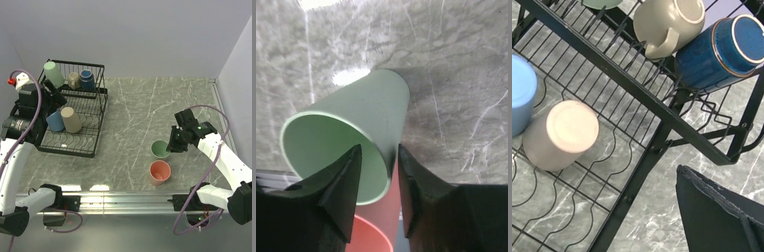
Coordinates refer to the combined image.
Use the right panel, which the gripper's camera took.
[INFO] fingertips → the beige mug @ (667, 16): 19.7 cm
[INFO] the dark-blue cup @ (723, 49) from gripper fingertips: 19.9 cm
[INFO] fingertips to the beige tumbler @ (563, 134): 17.0 cm
